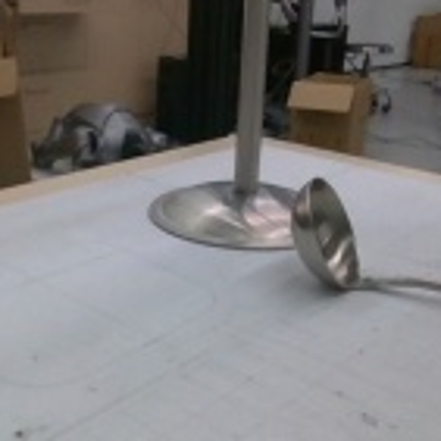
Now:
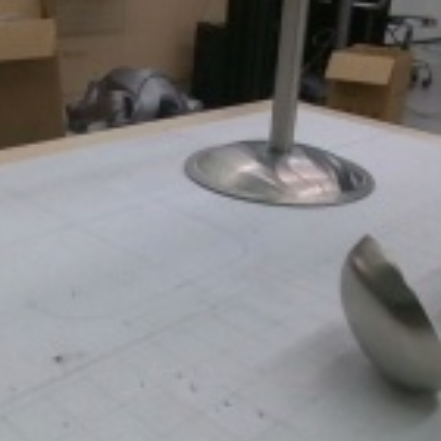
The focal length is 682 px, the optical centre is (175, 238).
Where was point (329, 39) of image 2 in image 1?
[290, 68]
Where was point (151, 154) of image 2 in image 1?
[115, 200]
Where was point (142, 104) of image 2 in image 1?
[106, 139]
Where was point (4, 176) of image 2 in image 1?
out of view
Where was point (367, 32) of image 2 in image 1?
[326, 61]
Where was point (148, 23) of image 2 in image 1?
[110, 58]
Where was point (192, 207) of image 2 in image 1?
[158, 256]
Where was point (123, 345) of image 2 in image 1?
[89, 415]
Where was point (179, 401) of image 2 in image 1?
out of view
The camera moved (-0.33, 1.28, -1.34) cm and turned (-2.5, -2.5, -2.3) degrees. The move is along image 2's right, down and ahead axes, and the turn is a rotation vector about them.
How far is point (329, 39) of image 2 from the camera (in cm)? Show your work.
Match in image 1: (290, 68)
Lens distortion: small
With the camera's turn undone = (290, 68) rotated by (2.5, 2.5, 2.3) degrees = (330, 40)
Disparity in x = 330 − 329 = 1 px, too small to triangulate
Depth by eye ≈ 373.6 cm
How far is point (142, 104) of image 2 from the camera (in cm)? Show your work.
Match in image 1: (106, 139)
Lens distortion: small
With the camera's turn undone = (106, 139) rotated by (2.5, 2.5, 2.3) degrees = (140, 107)
Disparity in y = 107 − 104 = 3 px, too small to triangulate
Depth by eye ≈ 266.3 cm
